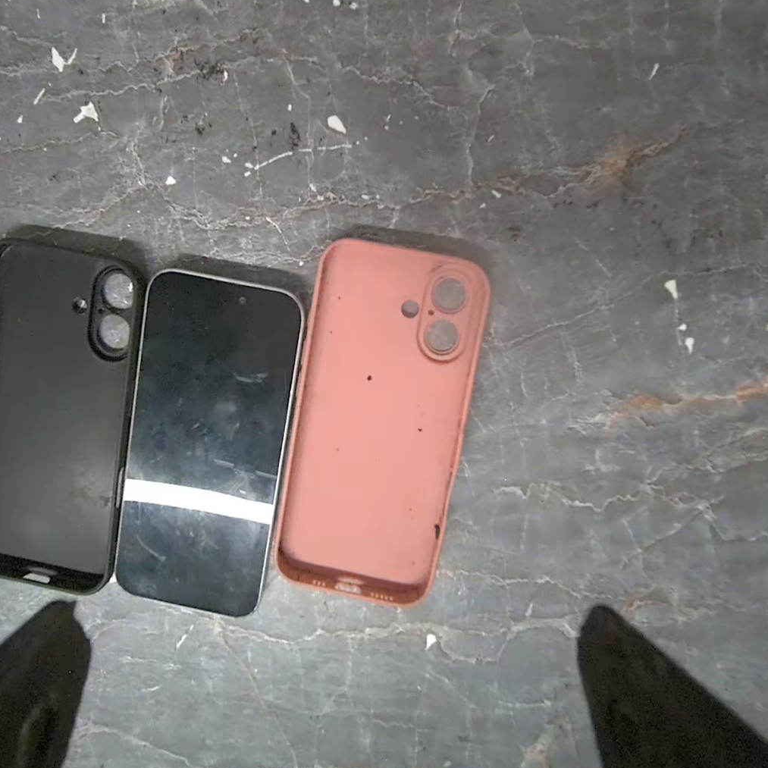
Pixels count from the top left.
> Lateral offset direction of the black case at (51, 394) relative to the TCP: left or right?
The black case at (51, 394) is positioned to the gripper's left.
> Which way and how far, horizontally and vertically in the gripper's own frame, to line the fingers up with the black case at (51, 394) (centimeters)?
The alignment correction needed for the black case at (51, 394) in the gripper's frame is 13.6 centimeters to the left and 4.2 centimeters down.
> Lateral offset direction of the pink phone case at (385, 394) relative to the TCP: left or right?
The pink phone case at (385, 394) is positioned to the gripper's right.
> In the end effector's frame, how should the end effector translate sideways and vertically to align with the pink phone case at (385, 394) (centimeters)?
The in-plane displacement from the gripper axis to the pink phone case at (385, 394) amounts to 2.1 centimeters to the right and 3.8 centimeters down.
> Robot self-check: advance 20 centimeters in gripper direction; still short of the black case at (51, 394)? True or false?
false
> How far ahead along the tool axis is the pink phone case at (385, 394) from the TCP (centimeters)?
Depth-wise, along the approach, the pink phone case at (385, 394) lies in front of the fingers by 13.5 centimeters.
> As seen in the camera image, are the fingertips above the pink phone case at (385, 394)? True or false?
False.
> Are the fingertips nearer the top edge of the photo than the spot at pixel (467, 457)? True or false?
False.
